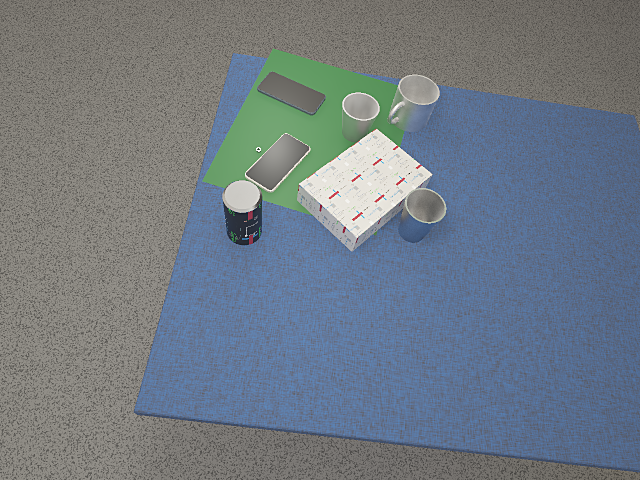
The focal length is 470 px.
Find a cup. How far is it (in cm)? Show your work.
Pixel: (423, 210)
Opposite edges: (399, 231), (437, 193)
Size in pixels = √((437 - 399)² + (231 - 193)²) = 54 px
True size ≈ 10.1 cm
Distance = focal length · true size / size in pixels = 470 · 10.1 / 54 = 87.9 cm
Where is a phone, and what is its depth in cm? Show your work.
Pixel: (291, 93)
Opposite edges: (263, 80), (319, 105)
Size in pixels = √((319 - 263)² + (105 - 80)²) = 61 px
True size ≈ 14.3 cm
Distance = focal length · true size / size in pixels = 470 · 14.3 / 61 = 110.2 cm
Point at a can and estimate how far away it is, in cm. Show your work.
Pixel: (243, 212)
Opposite edges: (224, 212), (261, 212)
Size in pixels = 261 - 224 = 37 px
True size ≈ 6.2 cm
Distance = focal length · true size / size in pixels = 470 · 6.2 / 37 = 78.8 cm
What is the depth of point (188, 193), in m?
1.627
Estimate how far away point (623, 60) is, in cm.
227.4
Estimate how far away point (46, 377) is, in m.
1.287
